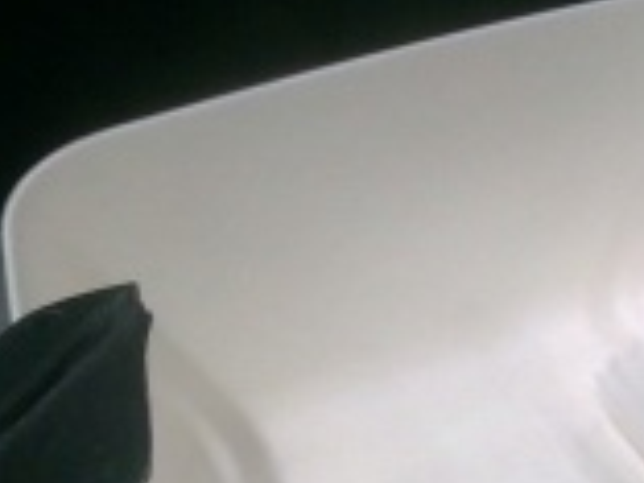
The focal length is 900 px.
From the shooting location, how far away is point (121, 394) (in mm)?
87

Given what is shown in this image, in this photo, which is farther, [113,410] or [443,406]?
[443,406]

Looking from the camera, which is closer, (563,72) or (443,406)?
(563,72)

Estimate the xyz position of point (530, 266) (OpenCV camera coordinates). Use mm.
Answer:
(87, 10, 367)

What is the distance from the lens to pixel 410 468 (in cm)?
34.3

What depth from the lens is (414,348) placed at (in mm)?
369

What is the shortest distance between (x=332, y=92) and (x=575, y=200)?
122 millimetres

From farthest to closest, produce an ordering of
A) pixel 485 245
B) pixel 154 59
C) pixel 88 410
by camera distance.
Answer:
pixel 154 59 → pixel 485 245 → pixel 88 410

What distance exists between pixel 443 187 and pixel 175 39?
0.899 metres

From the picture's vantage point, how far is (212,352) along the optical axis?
0.336 meters

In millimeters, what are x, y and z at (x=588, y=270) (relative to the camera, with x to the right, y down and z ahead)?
(115, 12, 378)

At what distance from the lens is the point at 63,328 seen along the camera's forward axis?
85 millimetres

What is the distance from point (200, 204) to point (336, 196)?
0.048 m

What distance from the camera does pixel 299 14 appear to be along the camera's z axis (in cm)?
119.0

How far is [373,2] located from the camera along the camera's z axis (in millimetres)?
1209

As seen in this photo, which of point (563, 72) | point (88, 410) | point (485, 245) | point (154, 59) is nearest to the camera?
point (88, 410)

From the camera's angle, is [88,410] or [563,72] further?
[563,72]

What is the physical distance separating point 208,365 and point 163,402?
0.023 meters

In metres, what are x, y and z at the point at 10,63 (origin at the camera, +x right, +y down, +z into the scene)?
(-0.370, -0.211, 1.129)

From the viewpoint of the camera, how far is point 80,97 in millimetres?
1181

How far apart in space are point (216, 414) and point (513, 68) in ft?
0.561

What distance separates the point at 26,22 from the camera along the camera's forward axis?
110.1cm

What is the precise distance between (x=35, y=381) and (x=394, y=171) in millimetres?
250
